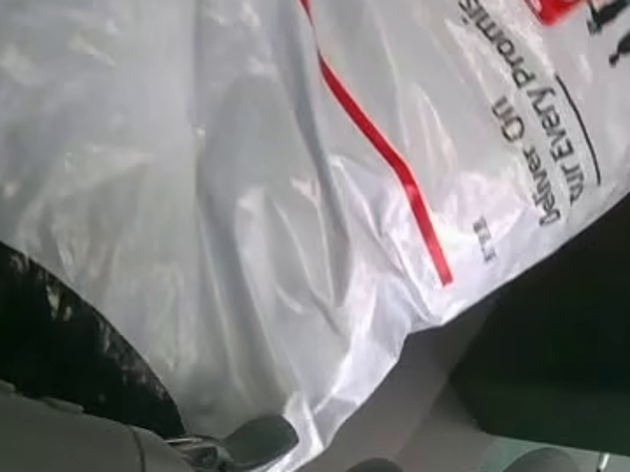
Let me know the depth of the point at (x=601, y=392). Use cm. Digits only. 25.8
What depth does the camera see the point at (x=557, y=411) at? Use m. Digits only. 0.278
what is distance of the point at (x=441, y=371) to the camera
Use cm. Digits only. 31.2
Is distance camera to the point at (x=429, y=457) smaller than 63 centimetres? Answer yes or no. yes
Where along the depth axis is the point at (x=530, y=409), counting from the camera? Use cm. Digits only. 28.8
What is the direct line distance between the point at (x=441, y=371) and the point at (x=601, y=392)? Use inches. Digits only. 2.9
